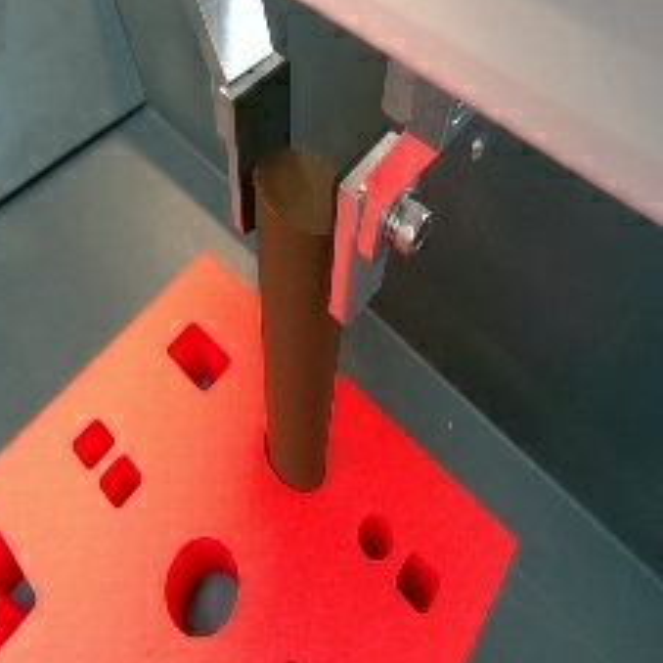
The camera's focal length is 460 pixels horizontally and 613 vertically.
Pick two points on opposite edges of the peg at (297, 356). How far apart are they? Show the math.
Physical size ≈ 13.5 cm
Opposite edges: (294, 150), (300, 488)
Size in pixels = √((300 - 294)² + (488 - 150)²) = 338 px
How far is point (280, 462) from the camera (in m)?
0.23
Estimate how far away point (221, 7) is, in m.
0.12
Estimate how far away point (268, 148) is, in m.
0.14
